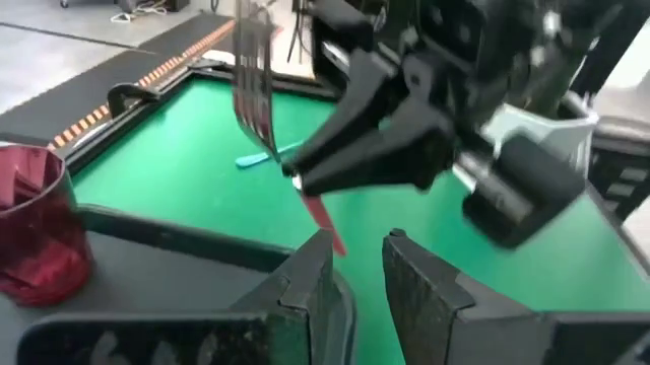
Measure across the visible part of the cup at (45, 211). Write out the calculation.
Actual span ≈ 13.7 cm
Endpoints: (45, 149), (45, 305)
Span in the image = 305 - 149 = 156 px
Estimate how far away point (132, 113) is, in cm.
52.3
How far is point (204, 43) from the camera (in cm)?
302.4
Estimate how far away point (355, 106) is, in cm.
18.9
